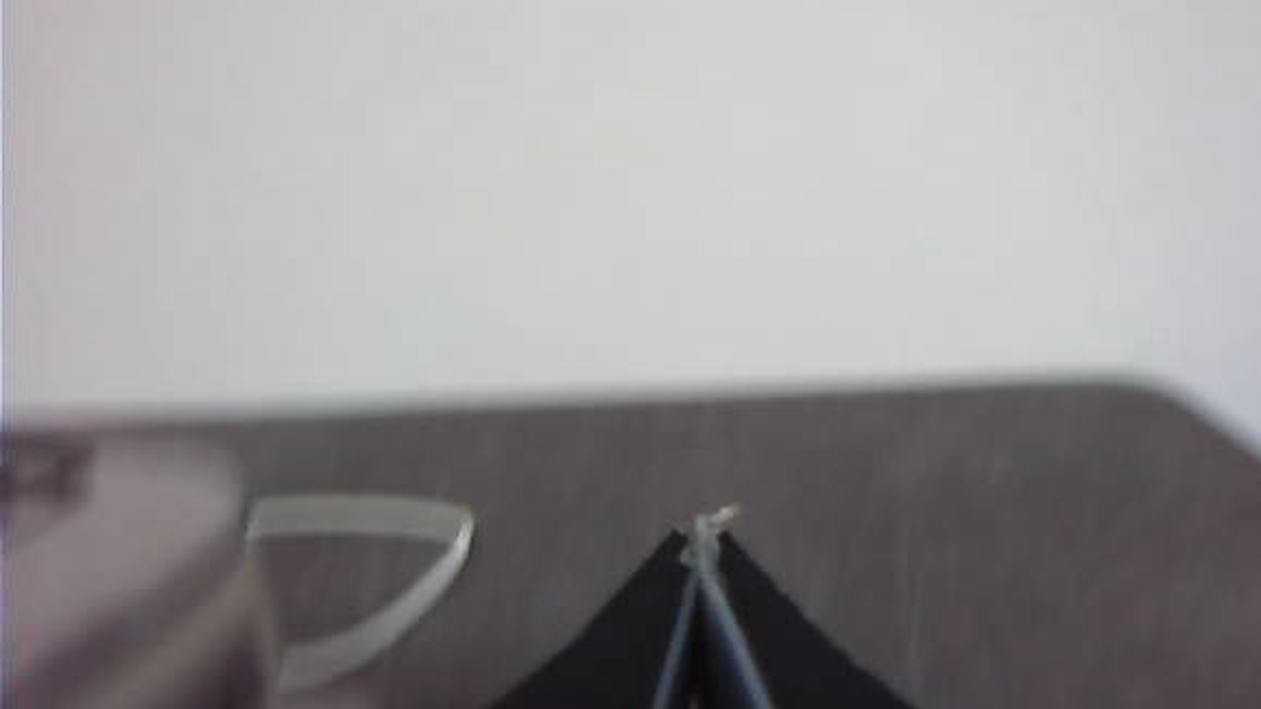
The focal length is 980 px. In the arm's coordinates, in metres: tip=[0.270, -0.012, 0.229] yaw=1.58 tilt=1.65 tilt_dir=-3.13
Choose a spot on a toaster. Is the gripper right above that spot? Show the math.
Toaster: pixel (110, 603)
Going straight down, the gripper lands: below the picture
Gap right in the picture ≈ -0.124 m
Gap up in the picture ≈ 0.061 m
Picture right, in the arm's axes = (cos(yaw), sin(yaw)) = (cos(1.58), sin(1.58)) = (-0.009, 1.000)
Picture up, in the arm's axes = (-sin(yaw), cos(yaw)) = (-1.000, -0.009)
Move = gap right × picture right + gap up × picture up = -0.124 × (-0.009, 1.000) + 0.061 × (-1.000, -0.009) = (-0.060, -0.125) m
Target = tip + move = (0.270, -0.012) + (-0.060, -0.125) = (0.210, -0.137) m
Distance to move = √((-0.060)² + (-0.125)²) = 0.139 m
Lined up (within 0.02 m)? 0.139 ≥ 0.02, so no
